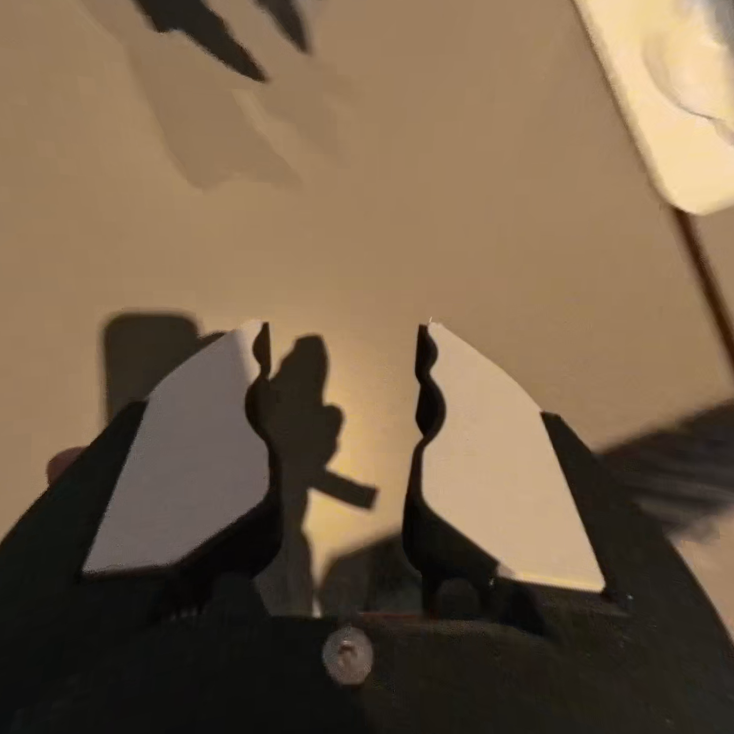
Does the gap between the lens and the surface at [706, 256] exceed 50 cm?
nope
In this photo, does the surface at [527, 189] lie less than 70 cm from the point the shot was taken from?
yep
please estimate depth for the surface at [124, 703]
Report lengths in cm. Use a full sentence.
The z-distance from the camera to the surface at [124, 703] is 4.5 cm.
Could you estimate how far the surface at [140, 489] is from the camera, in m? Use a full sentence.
The camera sees the surface at [140, 489] at a depth of 0.072 m.
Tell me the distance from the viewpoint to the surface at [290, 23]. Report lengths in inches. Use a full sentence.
The depth of the surface at [290, 23] is 10.7 in.
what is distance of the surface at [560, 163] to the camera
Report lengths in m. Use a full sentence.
In this image, the depth of the surface at [560, 163] is roughly 0.327 m.
